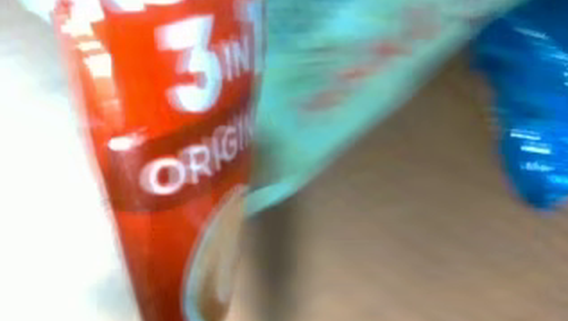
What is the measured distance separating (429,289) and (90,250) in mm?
100

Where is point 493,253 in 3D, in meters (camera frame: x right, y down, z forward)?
(0.060, 0.028, 0.182)

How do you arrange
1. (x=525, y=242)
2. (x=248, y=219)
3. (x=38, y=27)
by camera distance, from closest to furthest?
1. (x=38, y=27)
2. (x=248, y=219)
3. (x=525, y=242)

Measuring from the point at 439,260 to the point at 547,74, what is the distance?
2.37 inches

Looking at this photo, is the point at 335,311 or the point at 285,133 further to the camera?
the point at 335,311

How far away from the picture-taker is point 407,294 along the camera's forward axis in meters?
0.18

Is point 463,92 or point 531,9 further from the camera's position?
point 463,92

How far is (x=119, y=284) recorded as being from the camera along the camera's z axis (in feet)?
0.52

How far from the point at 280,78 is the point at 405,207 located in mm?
56

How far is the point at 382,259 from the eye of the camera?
6.89 inches

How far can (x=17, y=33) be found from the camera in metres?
0.14

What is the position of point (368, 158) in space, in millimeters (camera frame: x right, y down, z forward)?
(22, 0, 167)

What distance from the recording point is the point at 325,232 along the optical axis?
0.555 ft

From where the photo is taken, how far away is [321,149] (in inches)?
6.31

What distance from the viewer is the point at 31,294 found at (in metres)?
0.15

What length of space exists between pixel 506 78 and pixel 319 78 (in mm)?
43

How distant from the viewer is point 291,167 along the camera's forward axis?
159 mm

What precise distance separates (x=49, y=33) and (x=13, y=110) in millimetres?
22

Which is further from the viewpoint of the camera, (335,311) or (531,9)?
(335,311)

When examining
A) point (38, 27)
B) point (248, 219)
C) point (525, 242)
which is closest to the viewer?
point (38, 27)

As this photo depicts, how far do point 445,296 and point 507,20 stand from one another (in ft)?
0.27

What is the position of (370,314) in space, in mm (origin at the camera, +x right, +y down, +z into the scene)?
(25, 46, 178)

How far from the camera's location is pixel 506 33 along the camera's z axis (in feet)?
0.47
